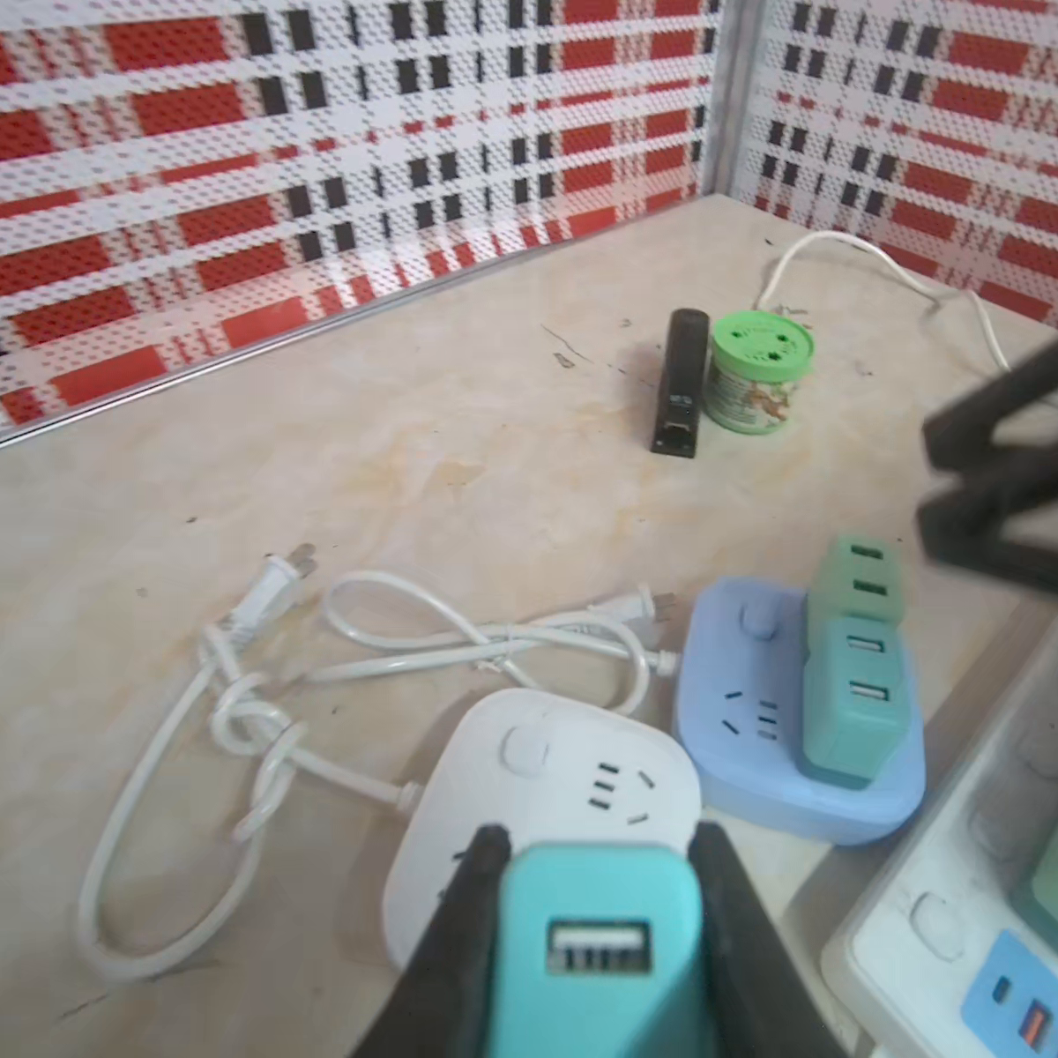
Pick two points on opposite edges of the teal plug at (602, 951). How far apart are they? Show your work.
True size ≈ 2.4 cm
Edge pixels: (496, 951), (701, 951)
Size in the image = 701 − 496 = 205 px
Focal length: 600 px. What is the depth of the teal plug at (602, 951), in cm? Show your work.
Depth = focal length × true size ÷ size in the image = 600 × 2.4 ÷ 205 = 7.0 cm
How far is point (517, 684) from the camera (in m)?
0.280
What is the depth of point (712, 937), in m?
0.072
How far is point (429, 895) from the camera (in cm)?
19.4
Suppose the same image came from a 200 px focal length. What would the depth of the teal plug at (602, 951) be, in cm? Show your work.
Depth = focal length × true size ÷ size in the image = 200 × 2.4 ÷ 205 = 2.3 cm
